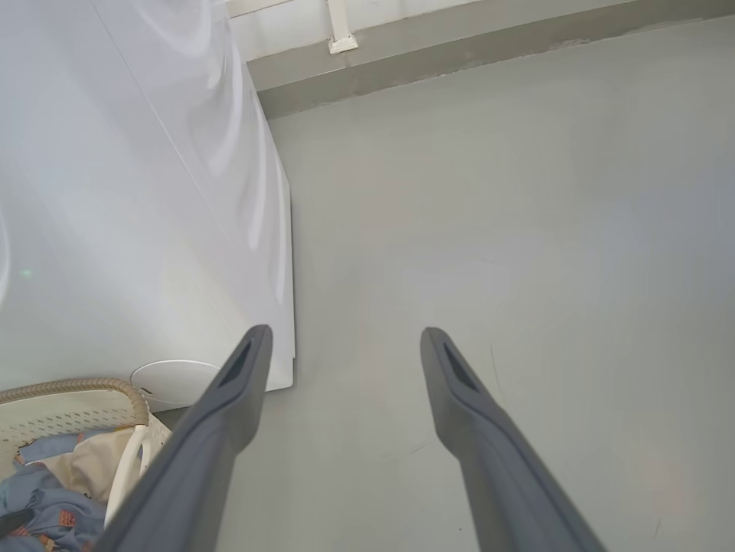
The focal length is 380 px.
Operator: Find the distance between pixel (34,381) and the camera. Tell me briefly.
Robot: About 34.6 centimetres from the camera.
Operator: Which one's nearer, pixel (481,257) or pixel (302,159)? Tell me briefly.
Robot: Pixel (481,257).
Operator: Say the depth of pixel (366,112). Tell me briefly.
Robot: Around 81.9 centimetres.
